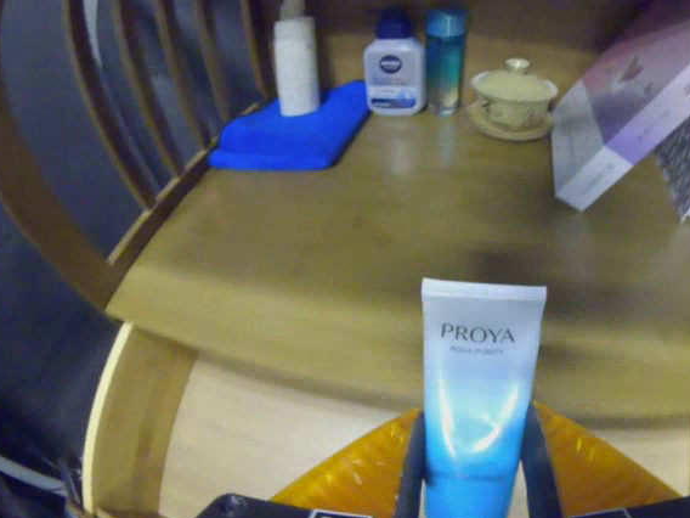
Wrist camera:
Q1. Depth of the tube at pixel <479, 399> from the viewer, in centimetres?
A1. 11.4

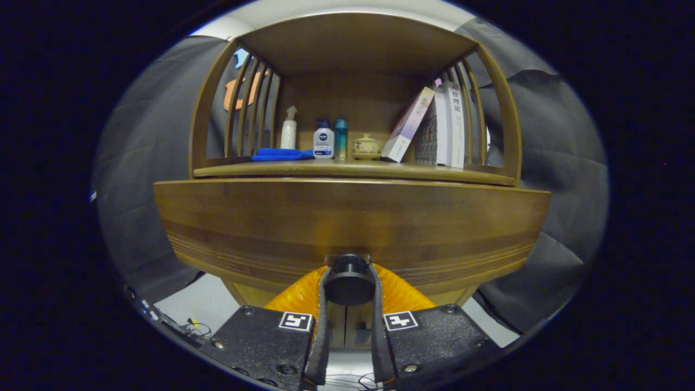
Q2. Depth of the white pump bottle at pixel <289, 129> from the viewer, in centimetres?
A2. 46.1

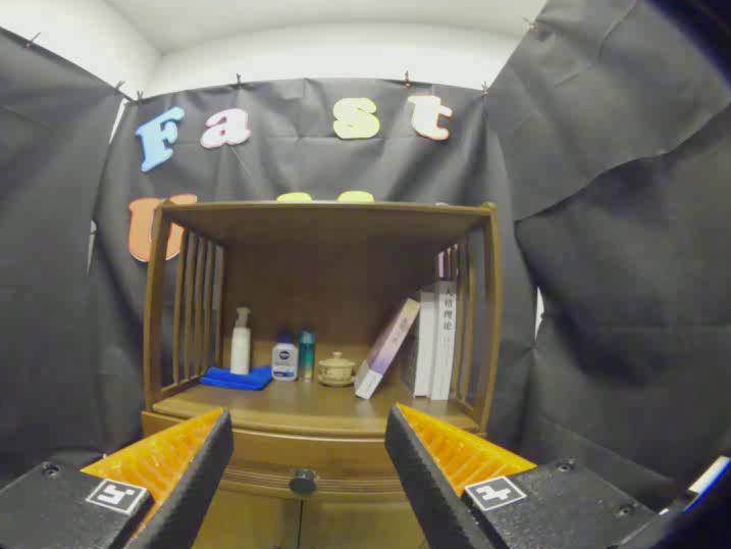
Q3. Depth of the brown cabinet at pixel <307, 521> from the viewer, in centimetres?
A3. 38.1

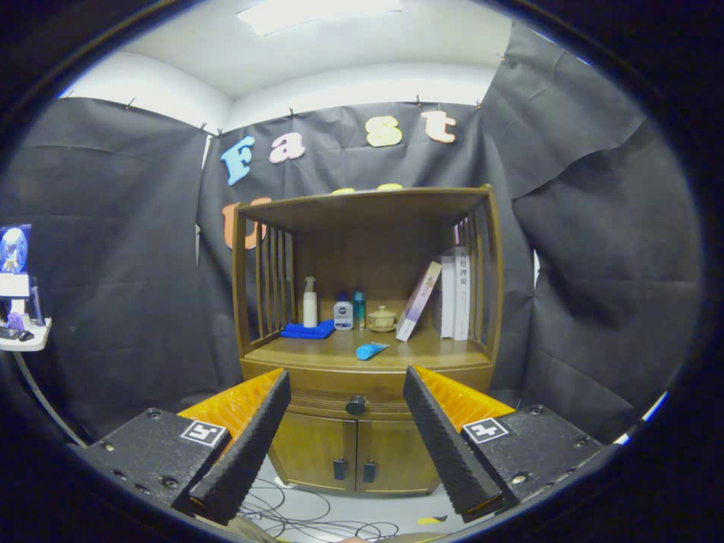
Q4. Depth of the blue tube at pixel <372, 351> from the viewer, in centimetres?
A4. 49.7

